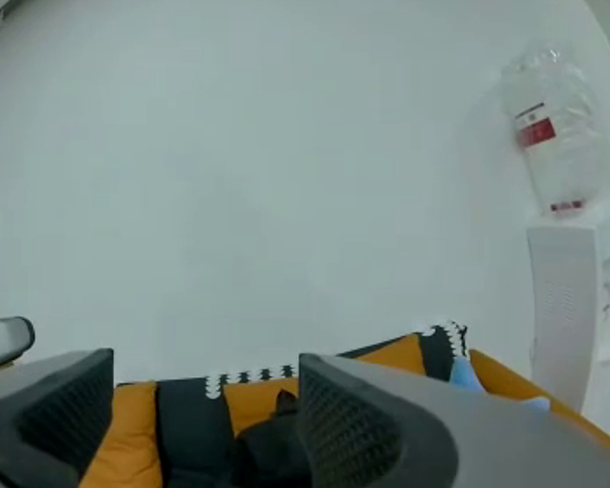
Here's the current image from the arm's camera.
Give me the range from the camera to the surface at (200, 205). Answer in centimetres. 73.3 cm from the camera.
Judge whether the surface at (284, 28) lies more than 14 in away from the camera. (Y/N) Y
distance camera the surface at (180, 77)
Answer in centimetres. It's about 71.2 cm away.
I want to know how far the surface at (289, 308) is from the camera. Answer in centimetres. The surface at (289, 308) sits about 77.1 cm away.
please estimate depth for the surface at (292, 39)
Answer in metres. I'd estimate 0.749 m.
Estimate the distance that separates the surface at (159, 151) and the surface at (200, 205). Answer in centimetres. 23.0 cm
